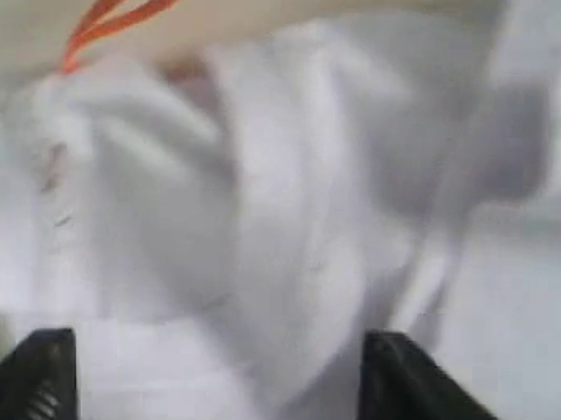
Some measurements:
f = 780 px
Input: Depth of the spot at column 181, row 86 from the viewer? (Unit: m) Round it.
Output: The spot at column 181, row 86 sits about 0.22 m away.
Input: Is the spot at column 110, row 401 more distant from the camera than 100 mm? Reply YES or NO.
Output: YES
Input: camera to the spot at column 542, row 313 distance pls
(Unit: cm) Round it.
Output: Maybe 20 cm.
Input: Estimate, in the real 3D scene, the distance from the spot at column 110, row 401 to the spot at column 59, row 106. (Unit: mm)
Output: They're about 82 mm apart.
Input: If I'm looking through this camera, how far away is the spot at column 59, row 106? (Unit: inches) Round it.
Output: 9 in, roughly.
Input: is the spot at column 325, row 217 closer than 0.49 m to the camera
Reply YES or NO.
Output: YES
